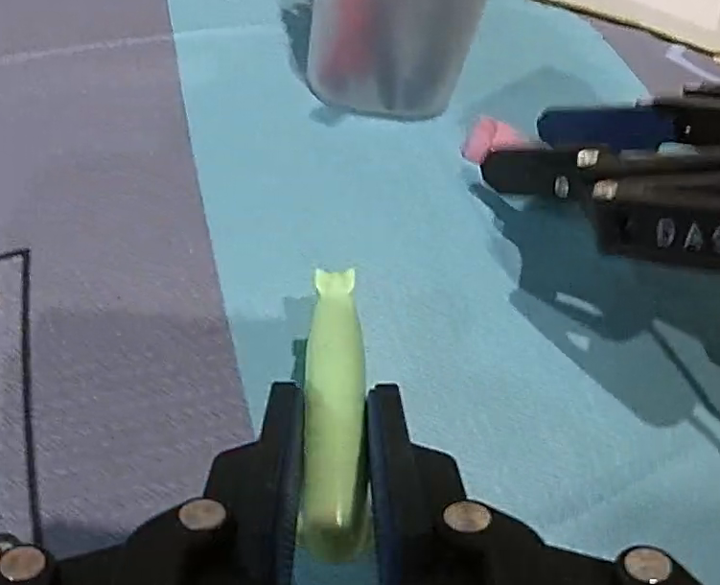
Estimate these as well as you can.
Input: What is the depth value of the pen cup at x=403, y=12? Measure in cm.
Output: about 19.4 cm
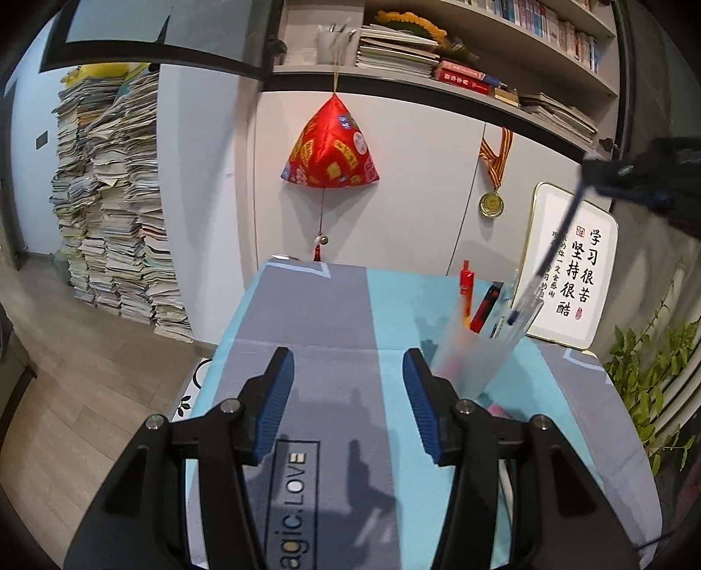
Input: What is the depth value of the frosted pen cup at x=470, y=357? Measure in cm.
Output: about 21.9 cm
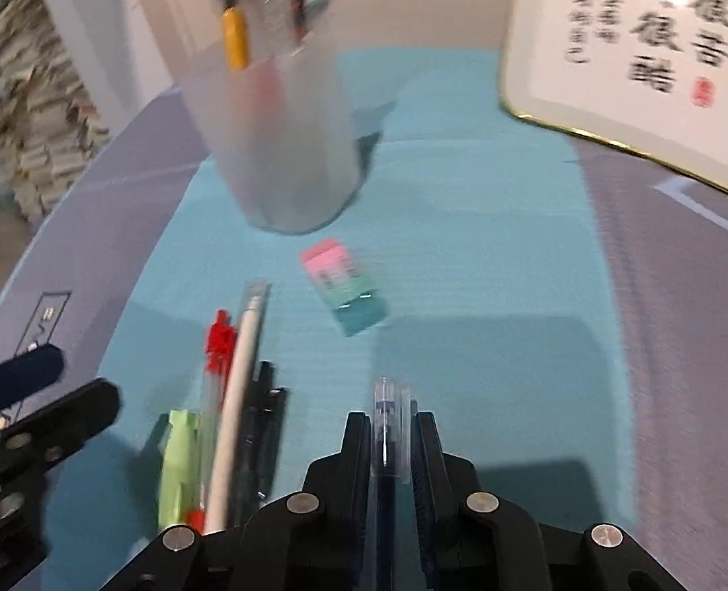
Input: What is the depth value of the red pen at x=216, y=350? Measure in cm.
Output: about 16.9 cm
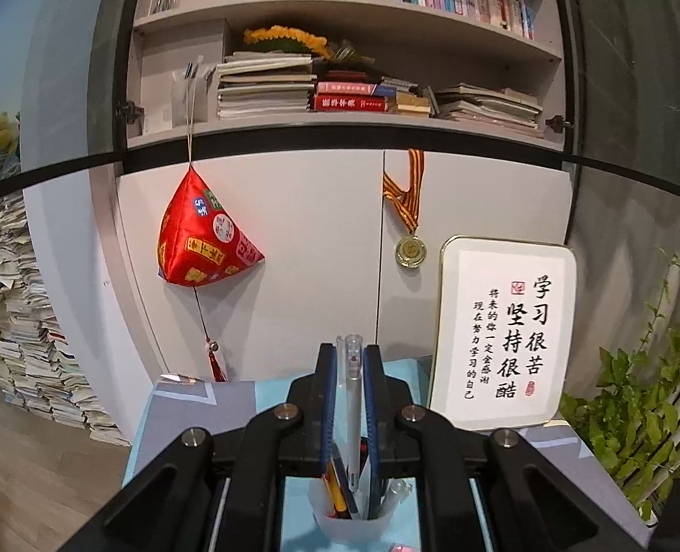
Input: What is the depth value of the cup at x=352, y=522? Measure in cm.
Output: about 16.3 cm
